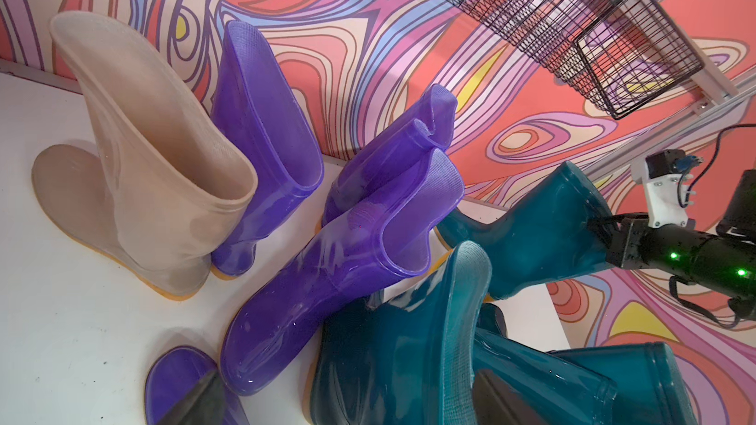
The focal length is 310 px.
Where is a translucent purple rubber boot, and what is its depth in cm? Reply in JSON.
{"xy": [421, 129], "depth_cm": 33.7}
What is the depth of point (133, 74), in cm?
23.4
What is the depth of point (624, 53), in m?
0.518
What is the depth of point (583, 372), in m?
0.401
